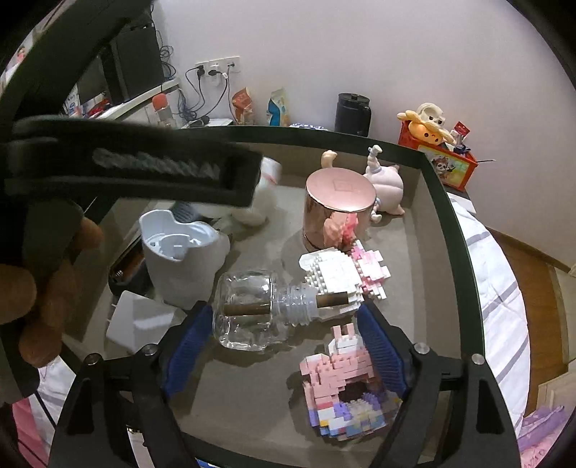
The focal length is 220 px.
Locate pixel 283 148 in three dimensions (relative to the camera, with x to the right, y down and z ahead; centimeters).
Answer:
(0.0, -9.3, 19.7)

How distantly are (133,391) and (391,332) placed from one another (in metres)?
0.10

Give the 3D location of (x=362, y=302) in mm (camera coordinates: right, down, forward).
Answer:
(40, 29, 106)

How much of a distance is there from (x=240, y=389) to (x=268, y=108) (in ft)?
3.07

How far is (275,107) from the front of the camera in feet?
2.55

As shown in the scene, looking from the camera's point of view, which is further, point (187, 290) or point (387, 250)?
point (387, 250)

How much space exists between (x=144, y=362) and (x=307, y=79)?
3.456 ft

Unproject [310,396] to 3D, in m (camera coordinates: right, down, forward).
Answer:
(0.013, 0.070, 0.087)

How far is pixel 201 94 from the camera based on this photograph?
0.90 meters

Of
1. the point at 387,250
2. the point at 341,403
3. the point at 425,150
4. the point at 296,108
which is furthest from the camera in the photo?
the point at 296,108

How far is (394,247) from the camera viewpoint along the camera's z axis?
0.17 metres

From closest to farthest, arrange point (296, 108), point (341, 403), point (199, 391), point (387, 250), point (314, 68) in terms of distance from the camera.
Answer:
1. point (341, 403)
2. point (199, 391)
3. point (387, 250)
4. point (314, 68)
5. point (296, 108)

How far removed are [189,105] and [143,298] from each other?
4.063 ft

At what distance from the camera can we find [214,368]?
0.12 meters

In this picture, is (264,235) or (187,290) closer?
(187,290)

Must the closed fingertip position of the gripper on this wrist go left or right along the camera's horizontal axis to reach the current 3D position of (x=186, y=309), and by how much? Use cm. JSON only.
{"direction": "left", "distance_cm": 6.2}

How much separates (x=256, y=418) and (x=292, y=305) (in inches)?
2.79

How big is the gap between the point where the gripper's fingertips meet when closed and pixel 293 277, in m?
0.03

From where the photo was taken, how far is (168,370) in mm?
62

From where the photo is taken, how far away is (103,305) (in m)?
0.14

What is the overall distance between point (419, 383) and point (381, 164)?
0.607ft

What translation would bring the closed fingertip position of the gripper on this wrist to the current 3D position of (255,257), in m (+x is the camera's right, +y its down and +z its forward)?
(-0.022, -0.028, 0.034)

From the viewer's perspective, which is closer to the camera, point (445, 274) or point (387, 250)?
point (445, 274)

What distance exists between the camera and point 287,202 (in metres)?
0.20

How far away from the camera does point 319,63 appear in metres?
0.69

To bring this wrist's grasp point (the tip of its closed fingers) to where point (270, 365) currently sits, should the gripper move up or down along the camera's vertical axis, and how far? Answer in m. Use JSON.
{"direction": "down", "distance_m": 0.033}

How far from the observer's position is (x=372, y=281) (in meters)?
0.12
